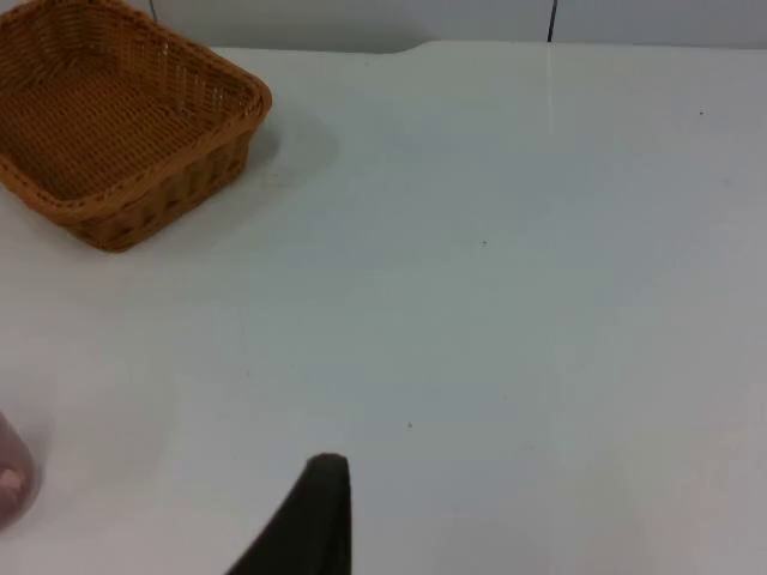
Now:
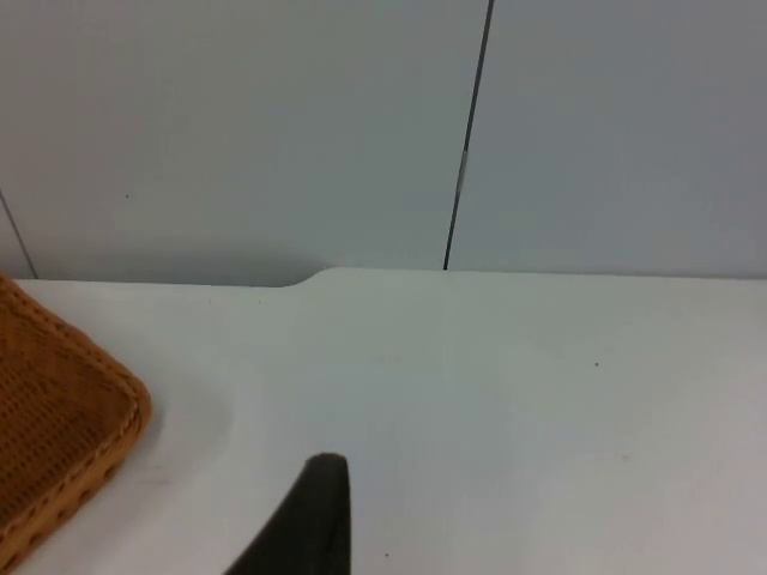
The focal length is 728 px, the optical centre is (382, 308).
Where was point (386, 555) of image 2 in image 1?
[484, 241]
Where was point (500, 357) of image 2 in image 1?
[602, 107]
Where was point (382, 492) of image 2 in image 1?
[481, 199]
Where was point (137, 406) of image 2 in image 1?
[259, 97]
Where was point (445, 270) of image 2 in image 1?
[548, 41]
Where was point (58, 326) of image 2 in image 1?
[189, 44]
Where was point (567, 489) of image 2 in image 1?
[665, 201]
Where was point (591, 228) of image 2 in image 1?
out of view
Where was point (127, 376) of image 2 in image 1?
[250, 78]
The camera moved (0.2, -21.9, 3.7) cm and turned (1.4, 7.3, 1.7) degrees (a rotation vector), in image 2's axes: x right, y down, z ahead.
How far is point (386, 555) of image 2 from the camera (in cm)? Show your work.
Match in image 1: (484, 241)
Lens distortion: small
Without the rotation = (484, 241) rotated by (-1.4, -7.3, -1.7) degrees = (389, 258)
Disparity in y = 258 - 555 = -297 px
Pixels from centre = 258 - 308 = -50 px
Depth = (focal length * move down - pixels from centre * move ahead) / disparity = (728 * (-21.9) - (-50) * 3.7) / (-297) = (-15943.2 - (-185)) / (-297) = -15758.2 / (-297) = 53.1 cm
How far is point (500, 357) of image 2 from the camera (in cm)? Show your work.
Match in image 1: (602, 107)
Lens distortion: small
Without the rotation = (602, 107) rotated by (-1.4, -7.3, -1.7) degrees = (497, 127)
Disparity in y = 127 - 357 = -230 px
Pixels from centre = 127 - 308 = -181 px
Depth = (focal length * move down - pixels from centre * move ahead) / disparity = (728 * (-21.9) - (-181) * 3.7) / (-230) = (-15943.2 - (-669.7)) / (-230) = -15273.5 / (-230) = 66.4 cm
